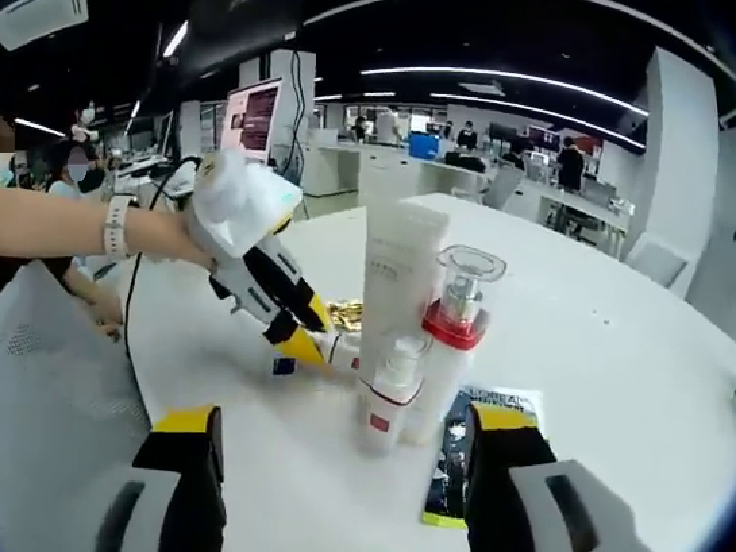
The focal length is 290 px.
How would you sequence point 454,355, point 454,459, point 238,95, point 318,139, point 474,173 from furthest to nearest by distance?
point 318,139
point 474,173
point 238,95
point 454,459
point 454,355

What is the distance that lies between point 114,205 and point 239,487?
0.258 m

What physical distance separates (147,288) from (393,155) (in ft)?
8.770

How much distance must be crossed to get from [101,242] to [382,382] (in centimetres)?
25.9

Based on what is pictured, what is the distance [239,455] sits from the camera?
0.183 meters

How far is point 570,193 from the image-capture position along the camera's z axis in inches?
100.97

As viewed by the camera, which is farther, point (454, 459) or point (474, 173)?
point (474, 173)

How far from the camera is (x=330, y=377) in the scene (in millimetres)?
276

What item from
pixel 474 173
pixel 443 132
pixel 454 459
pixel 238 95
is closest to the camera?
pixel 454 459

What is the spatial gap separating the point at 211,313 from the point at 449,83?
5.680 meters

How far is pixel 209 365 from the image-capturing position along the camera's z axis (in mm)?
266

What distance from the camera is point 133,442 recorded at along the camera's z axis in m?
0.158

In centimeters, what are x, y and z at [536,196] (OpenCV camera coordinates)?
(135.2, -63.4, 192.7)

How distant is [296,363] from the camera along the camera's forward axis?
0.286 metres

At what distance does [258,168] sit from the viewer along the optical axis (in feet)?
0.610

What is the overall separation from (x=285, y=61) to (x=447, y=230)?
4.618m

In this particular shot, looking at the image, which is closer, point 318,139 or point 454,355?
point 454,355

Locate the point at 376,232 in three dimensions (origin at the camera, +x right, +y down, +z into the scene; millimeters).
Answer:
(5, -28, 185)

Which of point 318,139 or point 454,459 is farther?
point 318,139

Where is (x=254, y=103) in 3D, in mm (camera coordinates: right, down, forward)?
(-294, -470, 623)

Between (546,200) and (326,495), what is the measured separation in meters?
2.423

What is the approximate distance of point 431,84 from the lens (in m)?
4.423

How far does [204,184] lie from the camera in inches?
6.05
